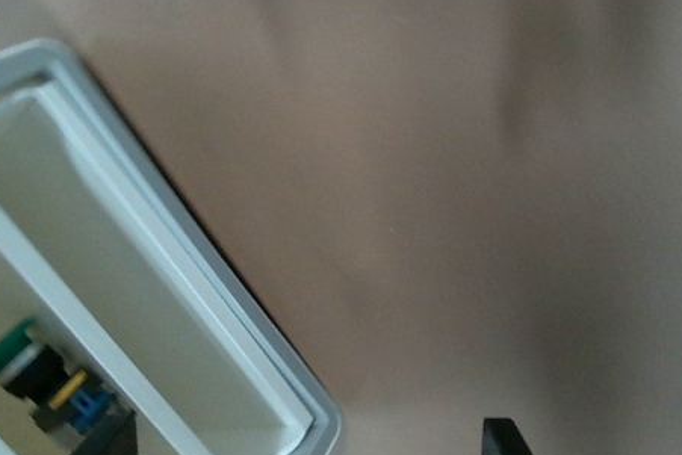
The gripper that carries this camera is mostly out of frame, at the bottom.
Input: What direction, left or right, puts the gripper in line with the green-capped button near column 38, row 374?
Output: Left.
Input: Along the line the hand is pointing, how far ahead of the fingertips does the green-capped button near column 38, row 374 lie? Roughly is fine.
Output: 14 cm.
